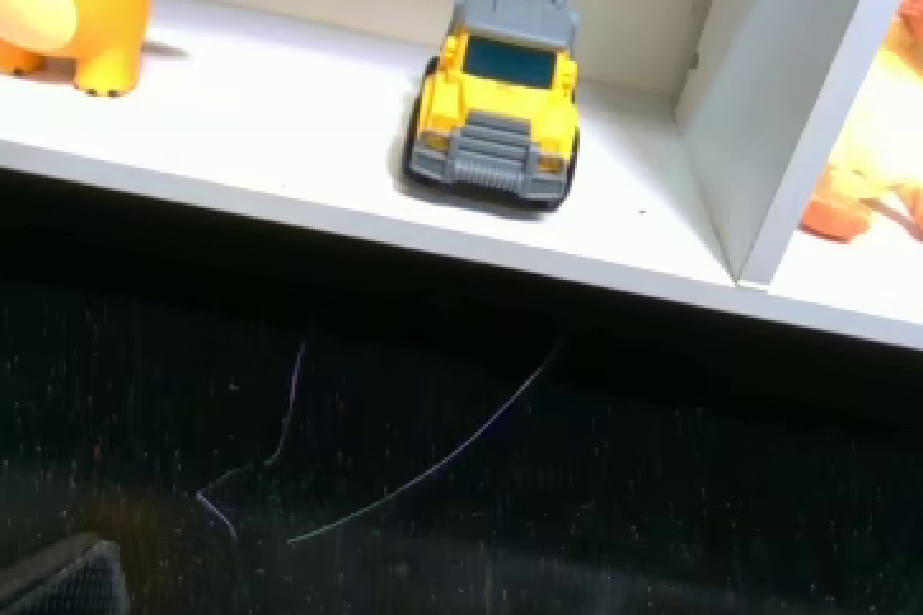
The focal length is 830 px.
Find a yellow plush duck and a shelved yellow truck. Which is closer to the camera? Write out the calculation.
Yellow plush duck: at (888, 141), depth: about 34.4 cm
Shelved yellow truck: at (494, 133), depth: about 27.9 cm
Comparison: 27.9 < 34.4
Closer: shelved yellow truck
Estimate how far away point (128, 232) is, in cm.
42.3
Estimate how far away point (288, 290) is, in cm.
41.5
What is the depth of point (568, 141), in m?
0.28
